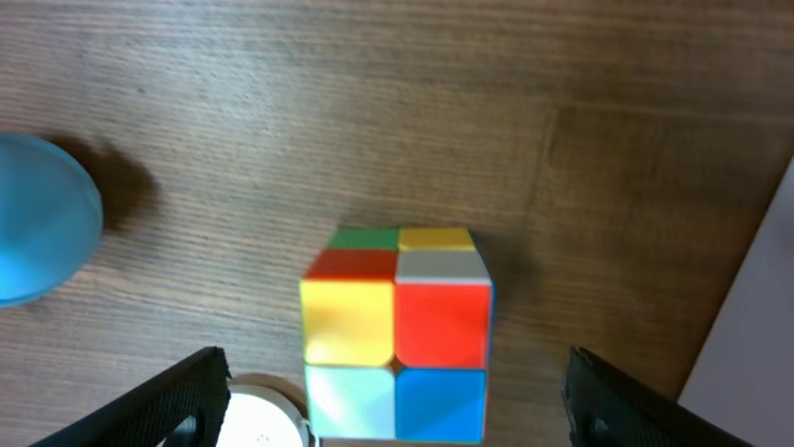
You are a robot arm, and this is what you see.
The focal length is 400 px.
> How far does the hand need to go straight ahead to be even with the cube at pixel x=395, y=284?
Approximately 14 millimeters
